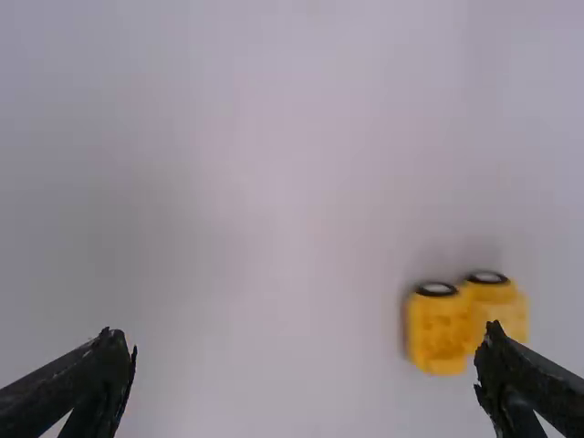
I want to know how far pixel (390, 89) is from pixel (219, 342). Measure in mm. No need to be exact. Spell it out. two hundred millimetres
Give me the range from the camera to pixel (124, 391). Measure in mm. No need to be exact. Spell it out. ninety-four millimetres
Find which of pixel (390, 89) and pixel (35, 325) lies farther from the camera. pixel (390, 89)
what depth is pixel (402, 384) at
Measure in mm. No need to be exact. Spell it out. two hundred sixty-nine millimetres
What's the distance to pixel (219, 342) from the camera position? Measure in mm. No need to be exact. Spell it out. two hundred nineteen millimetres
